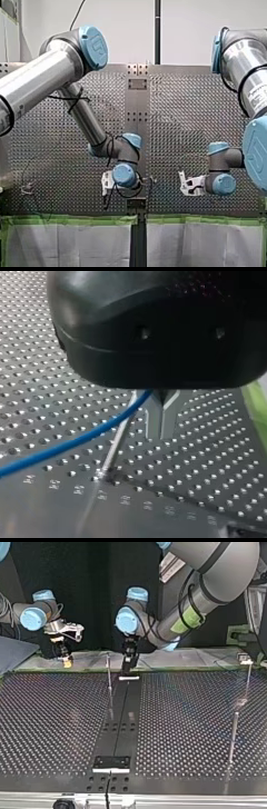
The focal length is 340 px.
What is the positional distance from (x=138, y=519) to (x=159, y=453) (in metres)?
0.088

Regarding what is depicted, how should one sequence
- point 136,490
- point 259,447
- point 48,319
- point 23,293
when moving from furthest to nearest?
point 23,293 → point 48,319 → point 259,447 → point 136,490

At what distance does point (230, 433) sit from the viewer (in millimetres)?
415

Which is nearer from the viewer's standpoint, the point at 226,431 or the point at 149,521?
the point at 149,521

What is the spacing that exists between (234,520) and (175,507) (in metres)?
0.057

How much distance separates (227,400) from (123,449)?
21.3 cm

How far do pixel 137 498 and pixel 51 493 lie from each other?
0.236ft

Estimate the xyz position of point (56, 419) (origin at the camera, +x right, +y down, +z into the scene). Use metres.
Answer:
(-0.076, 0.015, 0.331)

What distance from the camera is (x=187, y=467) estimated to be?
0.338m

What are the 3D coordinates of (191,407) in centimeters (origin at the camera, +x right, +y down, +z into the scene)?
(7.5, 0.4, 43.4)

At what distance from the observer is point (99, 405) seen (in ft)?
1.223

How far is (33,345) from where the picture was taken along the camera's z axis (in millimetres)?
428

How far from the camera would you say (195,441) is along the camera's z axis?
377 millimetres

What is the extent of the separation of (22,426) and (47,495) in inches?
3.09

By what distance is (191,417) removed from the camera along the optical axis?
415 mm

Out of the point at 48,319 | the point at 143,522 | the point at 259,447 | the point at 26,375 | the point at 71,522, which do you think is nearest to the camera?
the point at 71,522

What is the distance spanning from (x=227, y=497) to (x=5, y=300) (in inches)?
16.10

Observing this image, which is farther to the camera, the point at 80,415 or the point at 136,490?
the point at 80,415

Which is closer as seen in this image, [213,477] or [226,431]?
[213,477]

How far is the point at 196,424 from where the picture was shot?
0.404 m

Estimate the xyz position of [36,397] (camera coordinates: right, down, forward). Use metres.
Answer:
(-0.101, -0.007, 0.351)

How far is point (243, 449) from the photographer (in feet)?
1.296

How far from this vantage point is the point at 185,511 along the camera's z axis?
0.291m
